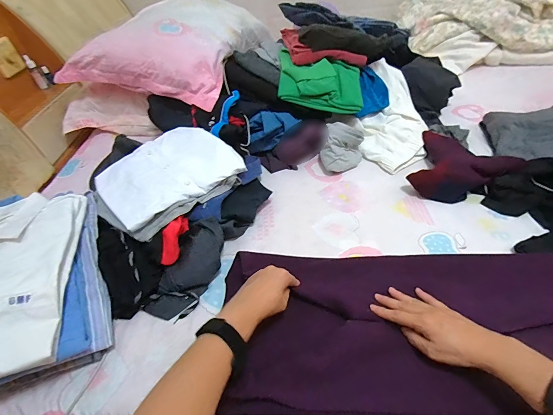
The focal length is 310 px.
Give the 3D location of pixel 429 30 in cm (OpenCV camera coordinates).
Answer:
(56.5, -65.3, 113.9)

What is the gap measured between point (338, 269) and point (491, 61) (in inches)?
43.48

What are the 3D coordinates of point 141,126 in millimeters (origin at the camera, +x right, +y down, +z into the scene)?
(-426, -254, 970)

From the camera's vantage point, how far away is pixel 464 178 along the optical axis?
66.3cm

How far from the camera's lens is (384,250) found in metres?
0.60

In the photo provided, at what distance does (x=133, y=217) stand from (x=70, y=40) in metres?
0.86

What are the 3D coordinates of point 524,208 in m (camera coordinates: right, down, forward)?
(0.511, 0.001, 0.637)

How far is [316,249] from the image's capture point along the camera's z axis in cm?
61.7

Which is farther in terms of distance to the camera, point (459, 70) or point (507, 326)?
point (459, 70)

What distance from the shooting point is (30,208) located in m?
0.59

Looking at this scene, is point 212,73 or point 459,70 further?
point 459,70

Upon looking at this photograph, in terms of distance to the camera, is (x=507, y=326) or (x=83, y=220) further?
(x=83, y=220)

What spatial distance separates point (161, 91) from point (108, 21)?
709 mm

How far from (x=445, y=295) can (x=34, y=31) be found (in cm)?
134.1

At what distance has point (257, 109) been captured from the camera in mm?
837

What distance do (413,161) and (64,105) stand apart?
3.360 ft

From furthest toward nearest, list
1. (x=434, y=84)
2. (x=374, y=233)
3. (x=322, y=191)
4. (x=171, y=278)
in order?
(x=434, y=84) > (x=322, y=191) > (x=374, y=233) > (x=171, y=278)

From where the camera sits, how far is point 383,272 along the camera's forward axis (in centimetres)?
54.0

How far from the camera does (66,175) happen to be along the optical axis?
877mm

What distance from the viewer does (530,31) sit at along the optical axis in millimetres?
1068

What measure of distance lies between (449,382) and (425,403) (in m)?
0.04

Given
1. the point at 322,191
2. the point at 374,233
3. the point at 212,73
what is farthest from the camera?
the point at 212,73

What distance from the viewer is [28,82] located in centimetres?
98.6
